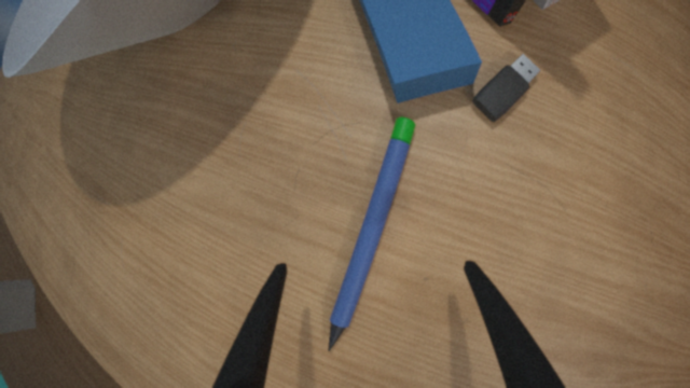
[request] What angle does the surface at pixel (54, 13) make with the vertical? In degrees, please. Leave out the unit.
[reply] 34
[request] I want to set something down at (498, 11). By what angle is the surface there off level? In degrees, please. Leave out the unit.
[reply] 71
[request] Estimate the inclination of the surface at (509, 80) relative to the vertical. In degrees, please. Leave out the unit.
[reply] 90
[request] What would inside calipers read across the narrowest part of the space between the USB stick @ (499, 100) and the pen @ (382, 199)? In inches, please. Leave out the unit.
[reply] 1.2
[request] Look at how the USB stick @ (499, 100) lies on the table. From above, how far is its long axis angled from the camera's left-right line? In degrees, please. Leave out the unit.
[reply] 41
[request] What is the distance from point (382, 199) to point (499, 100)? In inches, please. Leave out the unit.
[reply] 2.7
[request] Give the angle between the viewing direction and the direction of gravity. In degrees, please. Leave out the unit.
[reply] 13
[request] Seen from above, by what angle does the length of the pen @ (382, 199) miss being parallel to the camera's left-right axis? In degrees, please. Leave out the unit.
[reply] 71
